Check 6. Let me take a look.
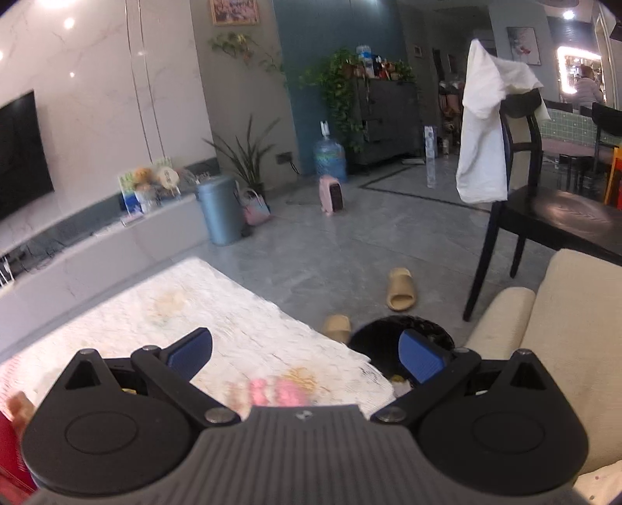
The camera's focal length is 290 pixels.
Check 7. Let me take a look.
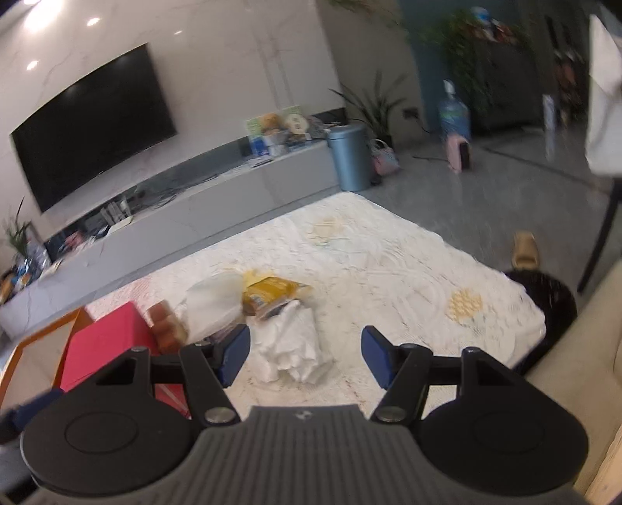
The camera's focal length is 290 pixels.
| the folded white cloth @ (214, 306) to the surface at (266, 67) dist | 5.9 feet |
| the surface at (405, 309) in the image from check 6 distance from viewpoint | 3.2 feet |
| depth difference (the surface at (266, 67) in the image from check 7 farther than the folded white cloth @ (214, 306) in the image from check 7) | 4.0 feet |
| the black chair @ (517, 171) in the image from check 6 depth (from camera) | 2.6 feet |
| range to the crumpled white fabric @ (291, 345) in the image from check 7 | 1.0 feet |
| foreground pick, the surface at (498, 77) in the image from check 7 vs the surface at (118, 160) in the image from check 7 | the surface at (118, 160) in the image from check 7 |
